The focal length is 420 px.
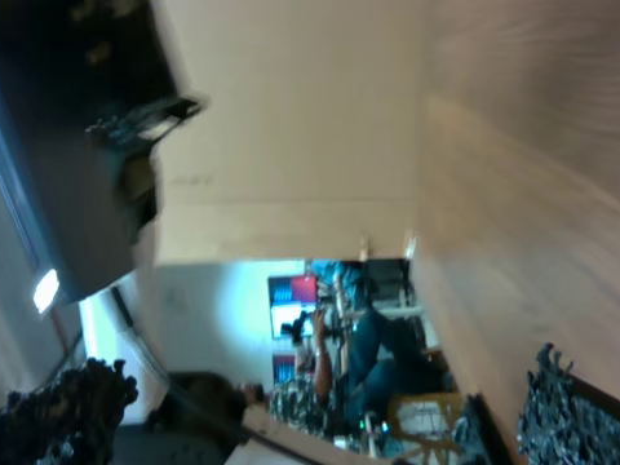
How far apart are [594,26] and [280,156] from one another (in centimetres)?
61.9

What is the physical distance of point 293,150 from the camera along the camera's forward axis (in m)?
0.871

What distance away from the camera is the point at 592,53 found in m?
0.335

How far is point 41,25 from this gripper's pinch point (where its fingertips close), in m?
0.202

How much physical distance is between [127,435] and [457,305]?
1.562 feet

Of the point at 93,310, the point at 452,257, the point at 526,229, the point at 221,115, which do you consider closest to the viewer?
the point at 93,310

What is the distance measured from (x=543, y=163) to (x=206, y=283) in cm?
363.2

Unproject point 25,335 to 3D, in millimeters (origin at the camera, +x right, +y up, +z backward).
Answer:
(-2231, -807, -3369)

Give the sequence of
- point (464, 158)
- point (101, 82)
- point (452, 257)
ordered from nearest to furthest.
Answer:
point (101, 82) → point (464, 158) → point (452, 257)

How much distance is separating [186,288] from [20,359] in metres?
1.325

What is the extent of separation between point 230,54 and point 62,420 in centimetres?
81.6

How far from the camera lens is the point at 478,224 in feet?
1.835

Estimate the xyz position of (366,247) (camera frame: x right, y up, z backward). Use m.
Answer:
(0.130, -0.034, -0.954)

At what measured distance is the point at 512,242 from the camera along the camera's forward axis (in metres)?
0.472

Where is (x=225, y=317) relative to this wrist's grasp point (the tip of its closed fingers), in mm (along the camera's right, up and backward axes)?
(-774, -743, -3797)

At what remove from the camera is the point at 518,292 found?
45.9 centimetres

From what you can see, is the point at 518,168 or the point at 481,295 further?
the point at 481,295

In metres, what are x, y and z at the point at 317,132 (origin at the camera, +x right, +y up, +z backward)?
(0.016, 0.204, -0.855)

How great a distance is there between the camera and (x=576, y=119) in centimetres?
35.5

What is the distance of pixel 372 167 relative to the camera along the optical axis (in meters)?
0.882

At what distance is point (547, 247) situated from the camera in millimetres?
403

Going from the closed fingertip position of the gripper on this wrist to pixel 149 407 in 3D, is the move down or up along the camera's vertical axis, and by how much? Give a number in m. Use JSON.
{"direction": "down", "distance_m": 0.127}

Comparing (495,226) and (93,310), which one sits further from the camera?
(495,226)

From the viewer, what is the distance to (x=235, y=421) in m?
0.418

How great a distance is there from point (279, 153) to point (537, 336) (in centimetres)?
60.5

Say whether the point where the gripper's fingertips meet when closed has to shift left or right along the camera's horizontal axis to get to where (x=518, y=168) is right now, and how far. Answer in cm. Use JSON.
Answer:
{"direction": "right", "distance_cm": 22.7}
